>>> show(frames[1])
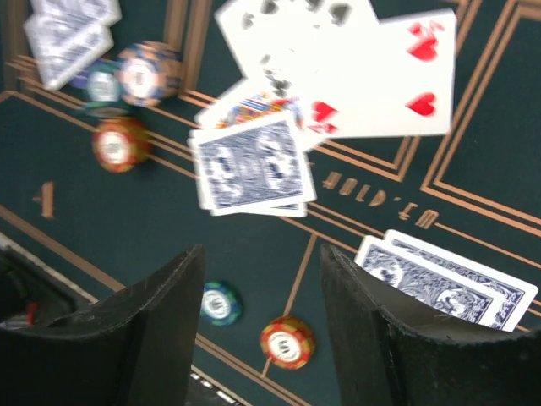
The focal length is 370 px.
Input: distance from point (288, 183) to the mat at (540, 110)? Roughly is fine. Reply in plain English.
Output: 15cm
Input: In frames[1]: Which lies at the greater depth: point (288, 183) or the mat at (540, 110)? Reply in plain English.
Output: Point (288, 183) is farther.
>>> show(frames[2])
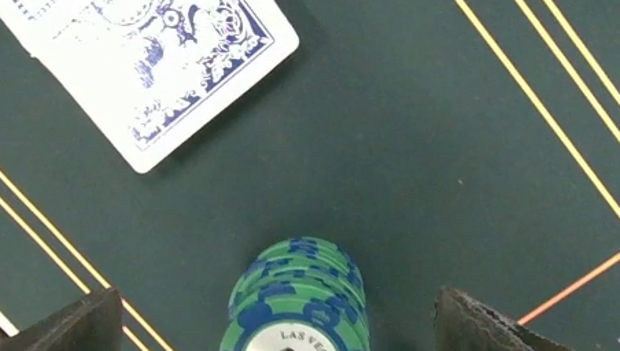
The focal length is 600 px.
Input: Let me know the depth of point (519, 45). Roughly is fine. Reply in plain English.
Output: It's 19cm away.
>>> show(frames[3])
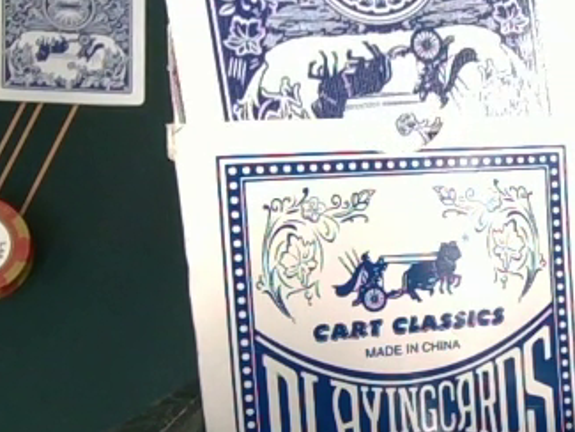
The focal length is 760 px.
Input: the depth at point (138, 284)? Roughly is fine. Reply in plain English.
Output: It's about 36cm away.
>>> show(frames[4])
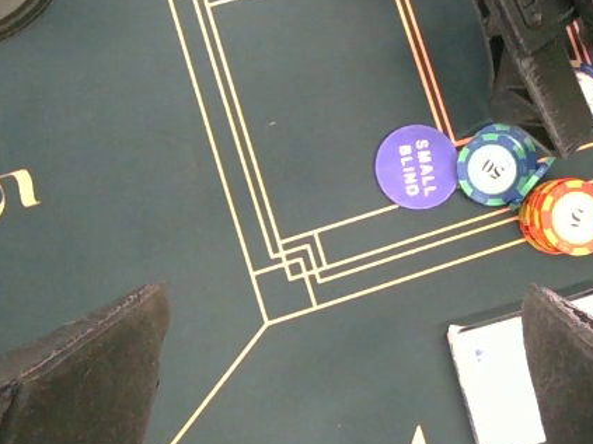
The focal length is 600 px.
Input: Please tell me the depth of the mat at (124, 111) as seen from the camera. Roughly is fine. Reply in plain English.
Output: That's 34cm.
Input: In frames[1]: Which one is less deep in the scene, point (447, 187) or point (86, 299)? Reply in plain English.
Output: Point (447, 187) is the nearer one.
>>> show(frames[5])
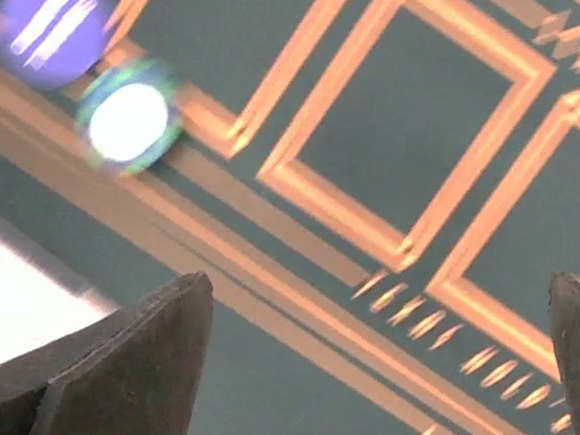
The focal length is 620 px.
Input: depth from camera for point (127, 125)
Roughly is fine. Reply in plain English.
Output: 27cm.
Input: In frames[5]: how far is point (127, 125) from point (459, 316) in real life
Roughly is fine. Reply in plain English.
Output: roughly 17cm
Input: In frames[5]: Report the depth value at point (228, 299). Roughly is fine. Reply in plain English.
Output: Close to 29cm.
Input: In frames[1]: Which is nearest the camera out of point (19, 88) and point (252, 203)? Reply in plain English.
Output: The nearer one is point (252, 203).
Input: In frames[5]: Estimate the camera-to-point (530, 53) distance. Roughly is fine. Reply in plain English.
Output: Close to 26cm.
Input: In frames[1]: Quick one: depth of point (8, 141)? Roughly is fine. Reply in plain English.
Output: It's roughly 39cm from the lens.
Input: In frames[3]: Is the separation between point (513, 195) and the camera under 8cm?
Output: No.
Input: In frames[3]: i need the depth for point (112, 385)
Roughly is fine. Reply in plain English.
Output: Somewhere near 36cm.
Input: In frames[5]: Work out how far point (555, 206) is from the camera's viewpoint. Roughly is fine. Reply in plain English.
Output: Close to 26cm.
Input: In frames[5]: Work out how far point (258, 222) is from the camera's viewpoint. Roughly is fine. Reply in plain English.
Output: 29cm.
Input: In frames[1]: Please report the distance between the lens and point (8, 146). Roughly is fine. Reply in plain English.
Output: It's 40cm away.
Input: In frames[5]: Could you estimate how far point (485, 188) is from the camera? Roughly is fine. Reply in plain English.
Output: The camera is 27cm from point (485, 188).
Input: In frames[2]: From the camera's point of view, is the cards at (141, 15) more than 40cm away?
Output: No.
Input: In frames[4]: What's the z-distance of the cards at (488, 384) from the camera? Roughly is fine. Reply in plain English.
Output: 31cm from the camera.
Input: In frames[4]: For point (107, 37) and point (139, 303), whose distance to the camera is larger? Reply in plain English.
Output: Point (107, 37) sits farther back.
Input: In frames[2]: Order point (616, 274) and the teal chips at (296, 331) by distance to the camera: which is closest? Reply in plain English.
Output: It's the teal chips at (296, 331).
